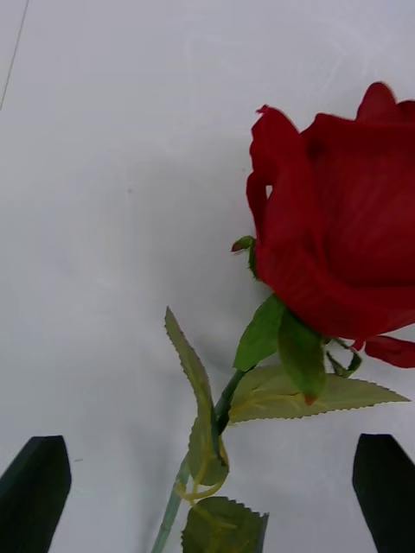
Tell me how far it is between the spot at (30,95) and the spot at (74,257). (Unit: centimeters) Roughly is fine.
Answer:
Approx. 7 centimeters.
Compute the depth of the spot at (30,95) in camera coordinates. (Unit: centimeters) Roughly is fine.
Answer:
Approx. 15 centimeters.
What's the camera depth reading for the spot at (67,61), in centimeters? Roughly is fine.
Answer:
Approx. 14 centimeters.
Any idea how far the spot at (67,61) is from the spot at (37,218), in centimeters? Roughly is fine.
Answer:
Approx. 7 centimeters.
